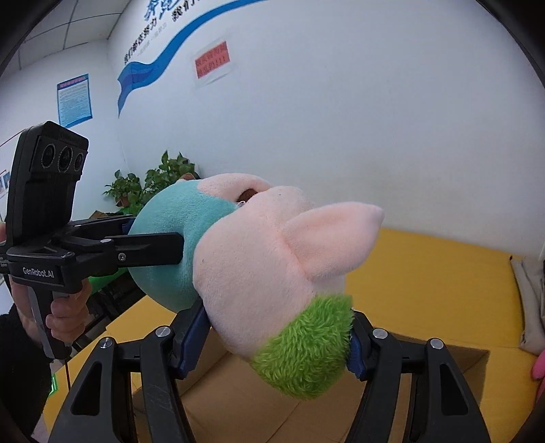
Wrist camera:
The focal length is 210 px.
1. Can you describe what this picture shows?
A black gripper holds pink, teal and green plush toys above an open cardboard box on a yellowish surface, with a white wall and a leafy plant behind.
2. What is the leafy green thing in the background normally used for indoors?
Decorating a room
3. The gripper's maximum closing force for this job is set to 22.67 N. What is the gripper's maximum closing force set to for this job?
The maximum closing force is set to 22.67 N.
4. Tell me the distance from the viewpoint to the spot at pixel x=157, y=256.
From where the picture was taken, the spot at pixel x=157, y=256 is about 0.108m away.
5. Please determine how far apart the spot at pixel x=397, y=296 and the cardboard box @ x=238, y=392 are.
Between the spot at pixel x=397, y=296 and the cardboard box @ x=238, y=392, the distance is 0.372m.
6. I'd like the distance from the camera to the cardboard box @ x=238, y=392.
In this image, the depth of the cardboard box @ x=238, y=392 is roughly 0.262m.
7. Range to the spot at pixel x=207, y=383?
The spot at pixel x=207, y=383 is at a depth of 0.281m.
